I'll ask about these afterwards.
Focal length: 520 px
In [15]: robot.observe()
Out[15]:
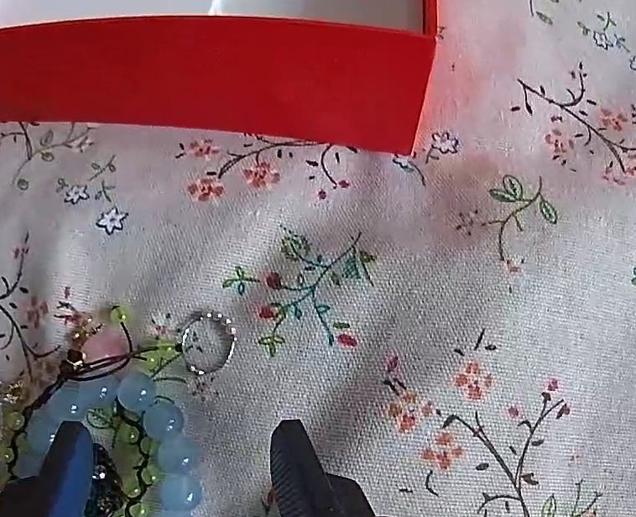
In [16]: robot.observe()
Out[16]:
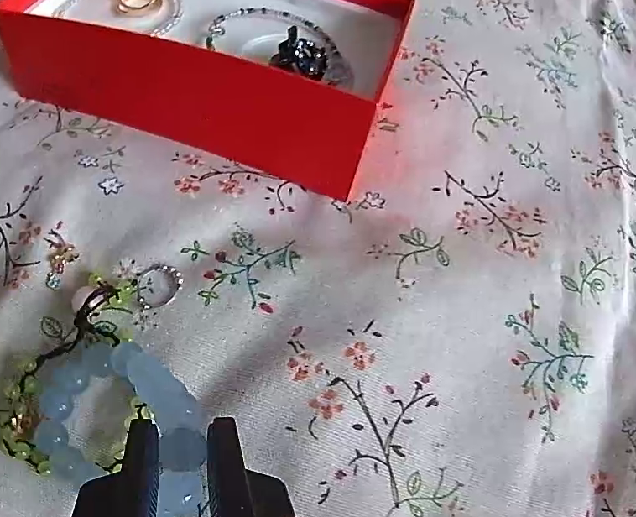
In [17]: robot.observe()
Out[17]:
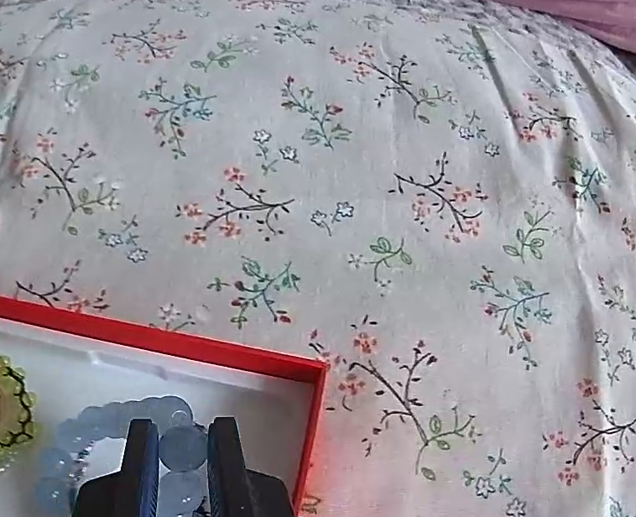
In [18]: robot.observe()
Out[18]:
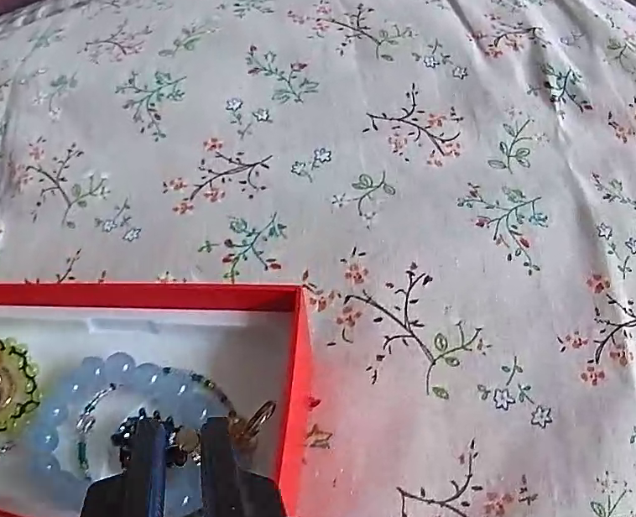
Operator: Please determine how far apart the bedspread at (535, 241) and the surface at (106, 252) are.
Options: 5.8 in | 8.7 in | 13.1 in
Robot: 8.7 in
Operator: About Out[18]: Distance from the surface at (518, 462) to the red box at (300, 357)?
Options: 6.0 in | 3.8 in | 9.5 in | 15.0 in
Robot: 3.8 in
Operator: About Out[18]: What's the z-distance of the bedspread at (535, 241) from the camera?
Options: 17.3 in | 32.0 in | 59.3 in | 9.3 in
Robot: 9.3 in
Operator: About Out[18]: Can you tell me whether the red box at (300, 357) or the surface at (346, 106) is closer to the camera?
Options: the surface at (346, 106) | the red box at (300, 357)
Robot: the red box at (300, 357)
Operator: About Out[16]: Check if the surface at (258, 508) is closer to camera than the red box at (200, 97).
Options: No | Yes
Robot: Yes
